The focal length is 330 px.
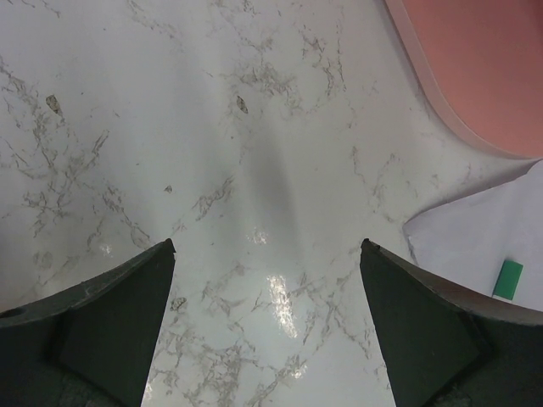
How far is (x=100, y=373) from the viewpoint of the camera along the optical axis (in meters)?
0.086

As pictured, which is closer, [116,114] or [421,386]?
[421,386]

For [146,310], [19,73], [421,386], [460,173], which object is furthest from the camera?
[460,173]

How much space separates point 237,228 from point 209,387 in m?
0.118

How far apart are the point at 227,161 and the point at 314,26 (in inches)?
4.80

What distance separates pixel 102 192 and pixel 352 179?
182 mm

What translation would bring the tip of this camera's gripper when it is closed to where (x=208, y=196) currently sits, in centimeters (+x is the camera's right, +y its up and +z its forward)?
(-4.2, 2.6, 9.0)

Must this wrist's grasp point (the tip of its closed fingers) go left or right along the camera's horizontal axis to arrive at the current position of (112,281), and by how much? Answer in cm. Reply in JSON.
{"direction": "left", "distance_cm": 4.5}

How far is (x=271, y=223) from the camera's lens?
245 millimetres

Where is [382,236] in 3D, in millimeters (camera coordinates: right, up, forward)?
(87, -25, 257)

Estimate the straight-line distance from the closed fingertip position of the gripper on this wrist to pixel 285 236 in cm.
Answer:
9.9

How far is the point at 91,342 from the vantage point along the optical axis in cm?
8.2

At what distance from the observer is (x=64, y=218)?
0.741 ft

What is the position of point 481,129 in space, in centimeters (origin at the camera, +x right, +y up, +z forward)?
(15.2, 5.4, 23.6)

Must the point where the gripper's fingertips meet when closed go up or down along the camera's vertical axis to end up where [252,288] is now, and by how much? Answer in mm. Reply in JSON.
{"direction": "down", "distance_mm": 41}

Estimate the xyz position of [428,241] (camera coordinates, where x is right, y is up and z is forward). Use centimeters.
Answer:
(12.2, -2.8, 25.2)

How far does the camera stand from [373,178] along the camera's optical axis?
0.256m

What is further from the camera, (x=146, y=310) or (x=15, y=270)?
(x=15, y=270)

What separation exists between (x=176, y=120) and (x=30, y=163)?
0.334 feet

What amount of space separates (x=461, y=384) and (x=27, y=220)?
25.7 centimetres

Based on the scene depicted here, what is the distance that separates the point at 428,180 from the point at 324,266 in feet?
0.356

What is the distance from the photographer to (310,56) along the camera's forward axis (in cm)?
24.9

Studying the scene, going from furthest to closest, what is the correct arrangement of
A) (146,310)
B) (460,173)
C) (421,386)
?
(460,173) → (146,310) → (421,386)

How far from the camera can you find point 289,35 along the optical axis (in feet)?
0.809

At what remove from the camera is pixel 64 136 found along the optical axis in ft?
0.739

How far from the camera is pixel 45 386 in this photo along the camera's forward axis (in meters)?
0.066

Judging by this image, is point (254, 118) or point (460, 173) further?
point (460, 173)
